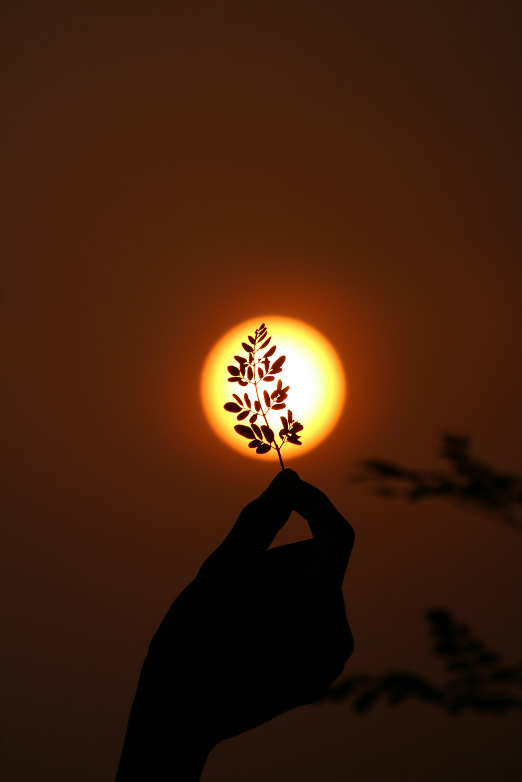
Input: How far is the thin stem @ (261, 408) from me, looking through this camera in cm? Tell me briefly.
Output: Its depth is about 54.7 cm.
